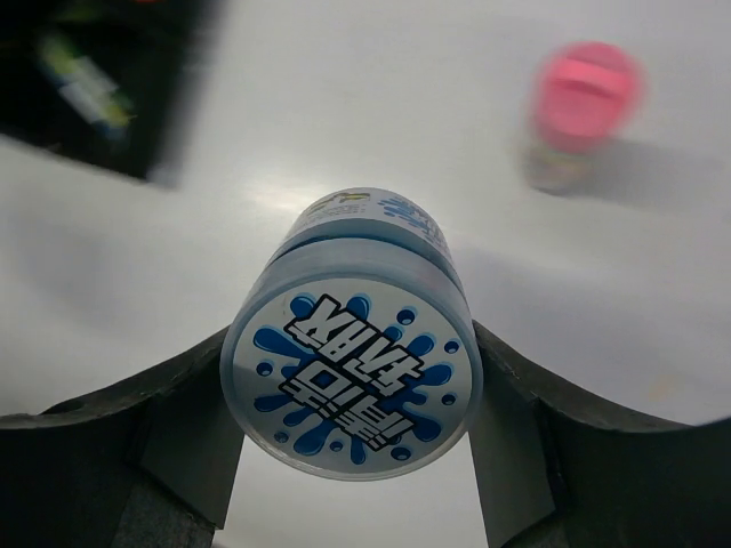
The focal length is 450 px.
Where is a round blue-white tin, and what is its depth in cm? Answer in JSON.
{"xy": [351, 368], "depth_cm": 10.7}
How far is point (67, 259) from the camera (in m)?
0.397
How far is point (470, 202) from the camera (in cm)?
31.7
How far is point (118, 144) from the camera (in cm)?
37.6
